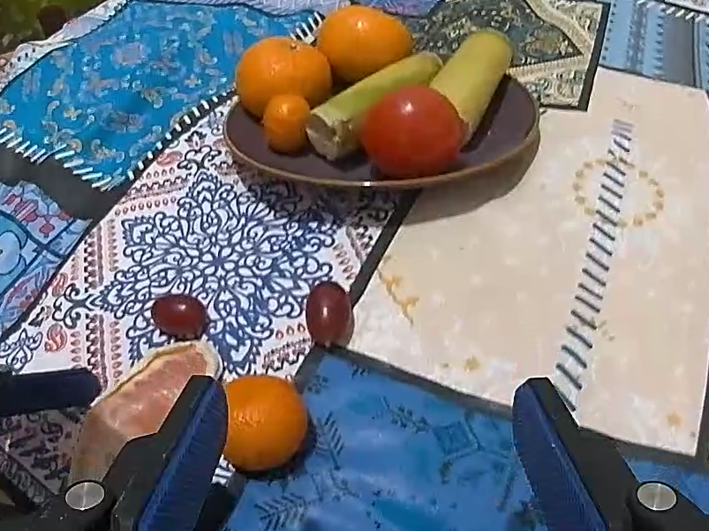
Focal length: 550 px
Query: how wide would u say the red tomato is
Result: Best guess: 4.9 centimetres.
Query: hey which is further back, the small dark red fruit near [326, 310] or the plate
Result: It would be the plate.
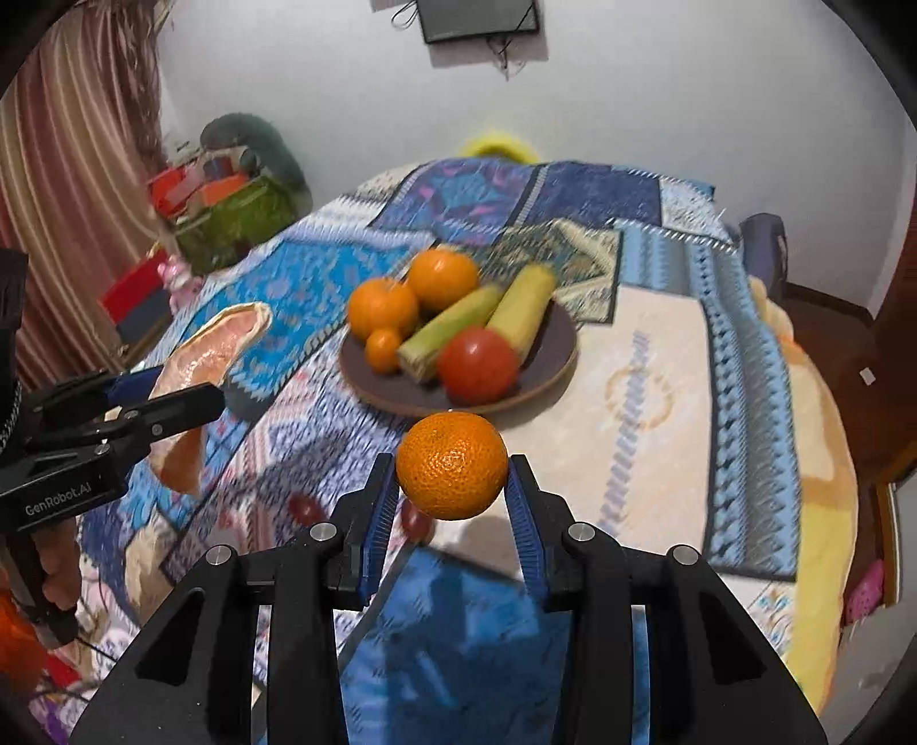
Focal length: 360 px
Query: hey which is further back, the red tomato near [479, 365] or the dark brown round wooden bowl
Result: It would be the dark brown round wooden bowl.
